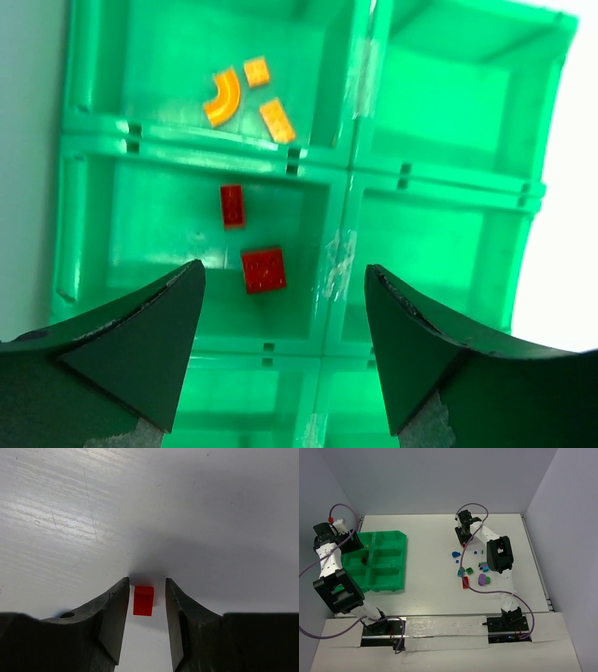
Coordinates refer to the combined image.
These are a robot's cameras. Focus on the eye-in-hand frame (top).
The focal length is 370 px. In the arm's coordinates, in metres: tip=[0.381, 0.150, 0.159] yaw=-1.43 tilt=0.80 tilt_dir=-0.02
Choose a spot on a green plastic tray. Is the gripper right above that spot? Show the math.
Green plastic tray: at (317, 169)
Where the gripper would land: (261, 231)
Gap right in the image ≈ 0.029 m
Gap up in the image ≈ 0.045 m
Image right, in the arm's axes = (cos(yaw), sin(yaw)) = (cos(-1.43), sin(-1.43)) = (0.140, -0.990)
Image up, in the arm's axes = (-sin(yaw), cos(yaw)) = (0.990, 0.140)
Move = gap right * image right + gap up * image up = 0.029 * (0.140, -0.990) + 0.045 * (0.990, 0.140) = (0.049, -0.022) m
Goal = tip + move = (0.381, 0.150) + (0.049, -0.022) = (0.430, 0.128) m
Length of the move = sqrt(0.049^2 + (-0.022)^2) = 0.054 m
Lined up (within 0.02 m)? 0.054 >= 0.02, so no
